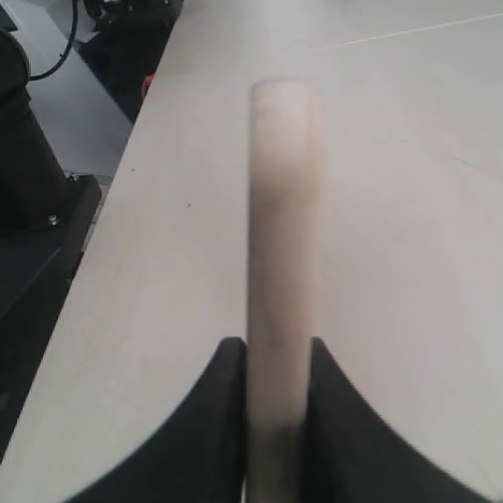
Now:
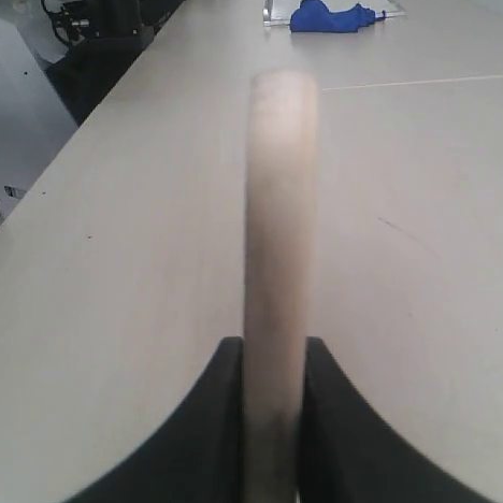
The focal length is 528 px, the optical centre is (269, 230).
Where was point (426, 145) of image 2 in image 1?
[485, 85]
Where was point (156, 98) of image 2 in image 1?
[206, 67]
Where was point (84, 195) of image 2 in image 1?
[170, 167]
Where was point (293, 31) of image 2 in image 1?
out of view
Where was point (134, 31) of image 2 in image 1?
[166, 1]
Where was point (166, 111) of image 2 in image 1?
[220, 79]
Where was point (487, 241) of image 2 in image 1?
out of view
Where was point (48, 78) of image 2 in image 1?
[82, 59]
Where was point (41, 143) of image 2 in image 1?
[82, 123]
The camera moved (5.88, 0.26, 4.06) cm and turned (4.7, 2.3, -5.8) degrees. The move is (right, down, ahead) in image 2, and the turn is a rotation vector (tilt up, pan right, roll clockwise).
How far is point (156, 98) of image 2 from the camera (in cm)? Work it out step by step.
Match in image 1: (206, 67)
Lens distortion: small
With the camera's turn undone = (206, 67) rotated by (-4.7, -2.3, 5.8) degrees = (200, 106)
Parallax in x = 200 - 156 = 44 px
Pixels from centre = 200 - 269 = -69 px
Depth = (focal length * move right - pixels from centre * move ahead) / parallax = (528 * 5.88 - (-69) * 4.06) / 44 = (3104.64 - (-280.14)) / 44 = 3384.78 / 44 = 76.9 cm
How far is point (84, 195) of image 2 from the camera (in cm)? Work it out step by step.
Match in image 1: (170, 167)
Lens distortion: small
With the camera's turn undone = (170, 167) rotated by (-4.7, -2.3, 5.8) degrees = (153, 199)
Parallax in x = 153 - 84 = 69 px
Pixels from centre = 153 - 269 = -116 px
Depth = (focal length * move right - pixels from centre * move ahead) / parallax = (528 * 5.88 - (-116) * 4.06) / 69 = (3104.64 - (-470.96)) / 69 = 3575.6 / 69 = 51.8 cm
